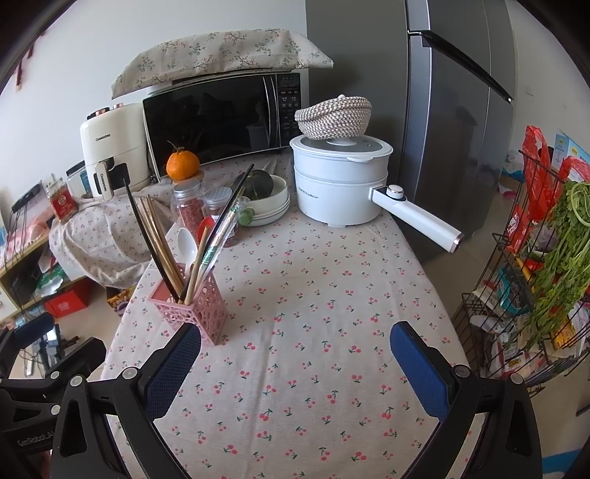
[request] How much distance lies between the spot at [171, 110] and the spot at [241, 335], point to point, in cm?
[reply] 56.1cm
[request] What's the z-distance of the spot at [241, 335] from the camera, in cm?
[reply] 32.2cm
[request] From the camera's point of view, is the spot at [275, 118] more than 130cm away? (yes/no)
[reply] no
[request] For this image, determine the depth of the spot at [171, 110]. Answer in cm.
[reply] 42.5cm
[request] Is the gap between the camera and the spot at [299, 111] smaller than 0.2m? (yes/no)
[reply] no
